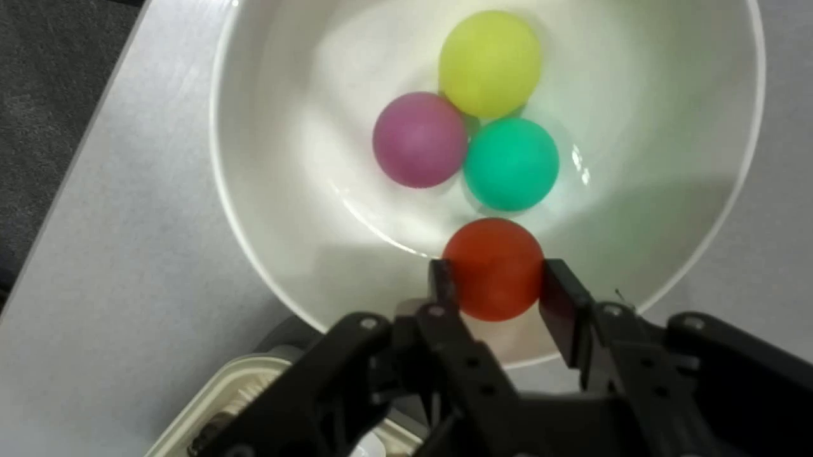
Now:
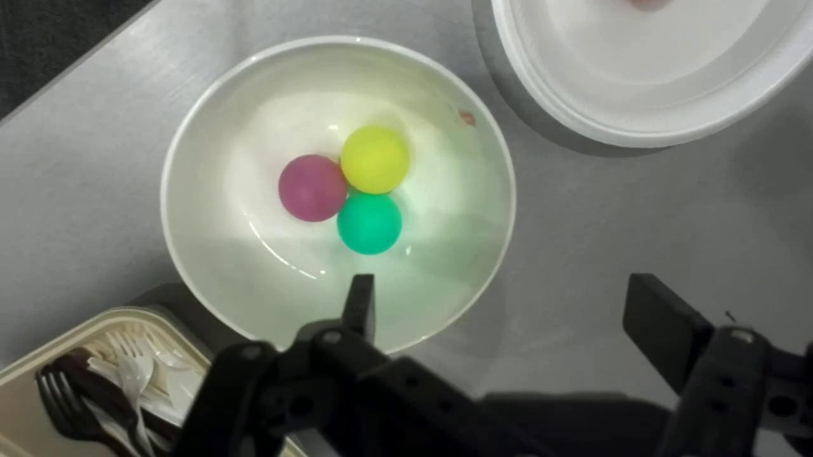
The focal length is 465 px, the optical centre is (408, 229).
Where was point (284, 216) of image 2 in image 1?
[393, 190]
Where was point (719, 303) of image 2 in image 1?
out of view
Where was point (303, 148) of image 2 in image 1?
[391, 91]
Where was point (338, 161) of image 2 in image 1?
[440, 91]
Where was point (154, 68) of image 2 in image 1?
[188, 58]
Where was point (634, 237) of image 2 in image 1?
out of view
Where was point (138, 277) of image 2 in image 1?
[254, 319]
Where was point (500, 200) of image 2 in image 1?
[720, 46]
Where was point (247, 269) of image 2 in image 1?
[368, 274]
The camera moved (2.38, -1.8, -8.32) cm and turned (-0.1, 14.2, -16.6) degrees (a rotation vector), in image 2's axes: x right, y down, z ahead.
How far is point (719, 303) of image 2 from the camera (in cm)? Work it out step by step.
Same point in image 1: out of view, so can't triangulate
Estimated depth ~ 39.7 cm
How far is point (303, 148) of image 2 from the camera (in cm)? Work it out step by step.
Same point in image 1: (391, 91)
Lens distortion: small
Corrected for the turn = (391, 91) rotated by (0.1, -14.2, 16.6) degrees = (316, 70)
Shift in y = 70 - 148 = -78 px
Pixels from centre = 70 - 229 = -159 px
Depth = (focal length * move down - pixels from centre * move ahead) / shift = (465 * (-1.8) - (-159) * (-8.32)) / (-78) = (-837 - 1322.88) / (-78) = -2159.88 / (-78) = 27.7 cm
